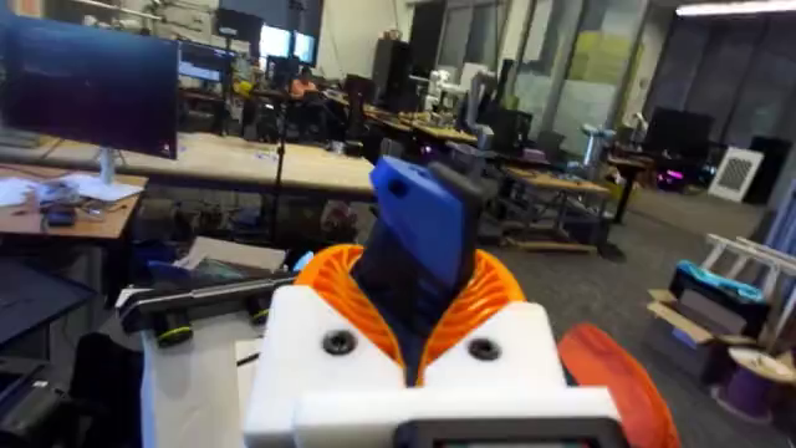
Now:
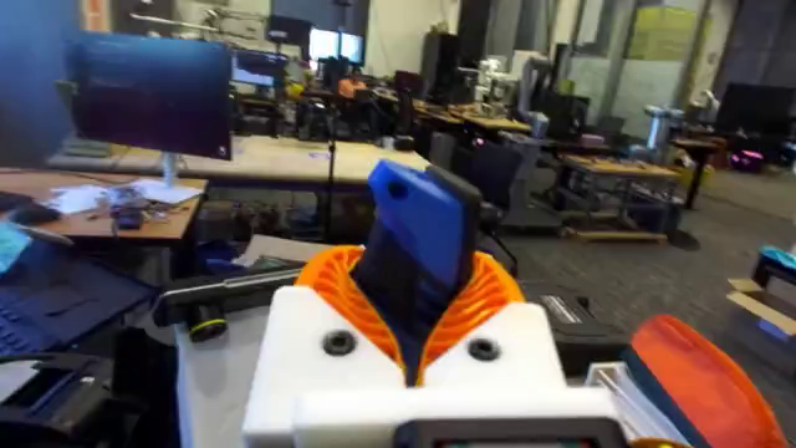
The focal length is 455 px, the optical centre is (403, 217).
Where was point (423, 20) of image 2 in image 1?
[376, 26]
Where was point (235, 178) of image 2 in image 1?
[178, 176]
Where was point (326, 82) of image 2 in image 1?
[276, 82]
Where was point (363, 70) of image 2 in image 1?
[314, 71]
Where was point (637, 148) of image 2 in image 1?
[574, 164]
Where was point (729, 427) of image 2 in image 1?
[633, 424]
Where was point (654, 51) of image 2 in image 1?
[592, 73]
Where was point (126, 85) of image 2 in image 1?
[62, 74]
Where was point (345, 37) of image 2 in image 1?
[297, 37]
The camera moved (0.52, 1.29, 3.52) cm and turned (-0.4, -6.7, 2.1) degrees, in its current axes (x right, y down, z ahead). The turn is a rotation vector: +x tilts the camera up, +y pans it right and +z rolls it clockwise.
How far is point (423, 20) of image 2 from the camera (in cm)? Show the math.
Same point in image 1: (376, 26)
Lens distortion: small
Corrected for the turn = (376, 26) rotated by (0.4, 6.7, -2.1) degrees = (422, 23)
Parallax in y = 23 - 20 = 3 px, too small to triangulate
Estimated depth ≈ 528.1 cm
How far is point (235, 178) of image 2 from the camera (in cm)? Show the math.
Same point in image 1: (178, 176)
Lens distortion: small
Corrected for the turn = (178, 176) rotated by (0.4, 6.7, -2.1) degrees = (239, 182)
Parallax in x = 239 - 235 = 4 px, too small to triangulate
Estimated depth ≈ 192.2 cm
